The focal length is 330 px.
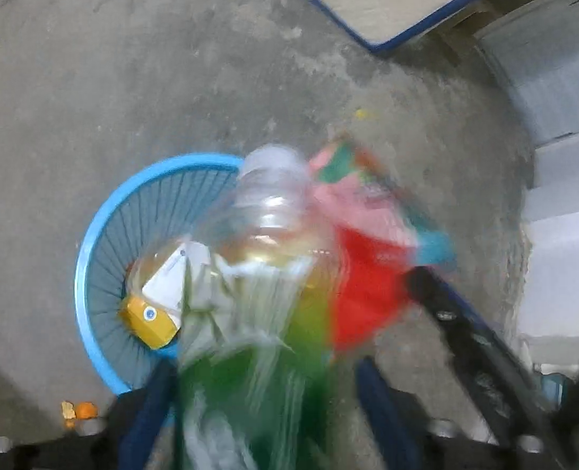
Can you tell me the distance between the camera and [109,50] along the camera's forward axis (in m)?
0.459

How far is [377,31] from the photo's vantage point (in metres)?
0.749

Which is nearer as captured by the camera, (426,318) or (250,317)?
(250,317)

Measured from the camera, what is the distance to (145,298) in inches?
13.23

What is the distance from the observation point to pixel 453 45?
116.5 cm

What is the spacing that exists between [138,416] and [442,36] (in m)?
1.590

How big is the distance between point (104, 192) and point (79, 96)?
186 millimetres

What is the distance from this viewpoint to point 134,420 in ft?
0.227

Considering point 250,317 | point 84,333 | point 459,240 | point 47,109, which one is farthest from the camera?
point 459,240

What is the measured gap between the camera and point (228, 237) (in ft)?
0.349

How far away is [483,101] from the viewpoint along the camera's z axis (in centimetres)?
123.5

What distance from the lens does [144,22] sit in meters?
0.505

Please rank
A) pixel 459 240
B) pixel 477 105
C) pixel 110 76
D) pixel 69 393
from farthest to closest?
pixel 477 105 → pixel 459 240 → pixel 110 76 → pixel 69 393

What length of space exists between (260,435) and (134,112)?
0.522 m

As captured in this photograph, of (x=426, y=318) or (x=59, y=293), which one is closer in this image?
(x=59, y=293)

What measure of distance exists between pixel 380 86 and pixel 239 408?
0.886 metres

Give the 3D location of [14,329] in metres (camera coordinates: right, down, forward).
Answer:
(-0.361, 0.111, 0.302)

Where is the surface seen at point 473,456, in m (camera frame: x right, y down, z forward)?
(0.050, 0.054, 0.060)

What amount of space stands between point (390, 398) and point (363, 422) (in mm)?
564

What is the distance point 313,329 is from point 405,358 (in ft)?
2.054

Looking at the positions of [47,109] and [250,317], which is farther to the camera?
[47,109]

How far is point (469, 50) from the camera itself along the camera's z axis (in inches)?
53.59

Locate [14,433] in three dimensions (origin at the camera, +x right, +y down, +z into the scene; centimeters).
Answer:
(-37.2, 25.4, 25.8)
